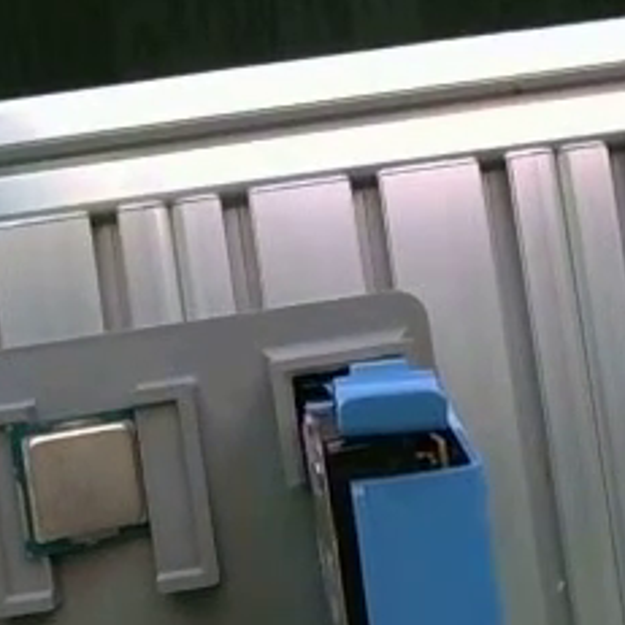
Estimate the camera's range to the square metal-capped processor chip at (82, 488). 30.2 centimetres.
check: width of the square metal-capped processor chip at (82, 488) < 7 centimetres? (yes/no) Yes.
